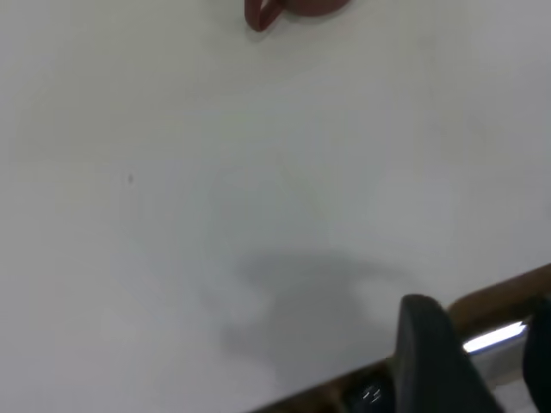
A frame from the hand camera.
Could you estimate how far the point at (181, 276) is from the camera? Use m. approx. 0.494 m
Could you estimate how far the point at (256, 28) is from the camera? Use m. approx. 0.474 m
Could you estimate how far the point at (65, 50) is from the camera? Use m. approx. 0.517 m
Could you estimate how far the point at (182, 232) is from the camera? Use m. approx. 0.495 m
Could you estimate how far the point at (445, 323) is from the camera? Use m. approx. 0.111 m
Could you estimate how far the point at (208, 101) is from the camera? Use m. approx. 0.497 m
